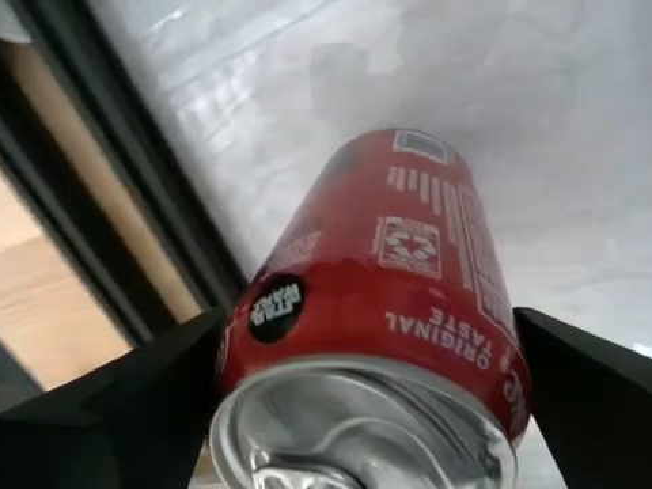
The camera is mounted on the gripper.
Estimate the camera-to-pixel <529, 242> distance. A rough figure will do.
About 0.18 m.
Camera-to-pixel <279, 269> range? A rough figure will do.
I'd say 0.08 m.
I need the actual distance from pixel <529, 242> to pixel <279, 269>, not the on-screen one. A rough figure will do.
Roughly 0.14 m.
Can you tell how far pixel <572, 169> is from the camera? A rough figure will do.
The camera is 0.16 m from pixel <572, 169>.
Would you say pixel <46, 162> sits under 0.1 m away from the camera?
no
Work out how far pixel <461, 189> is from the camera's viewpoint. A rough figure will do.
Depth: 0.12 m.
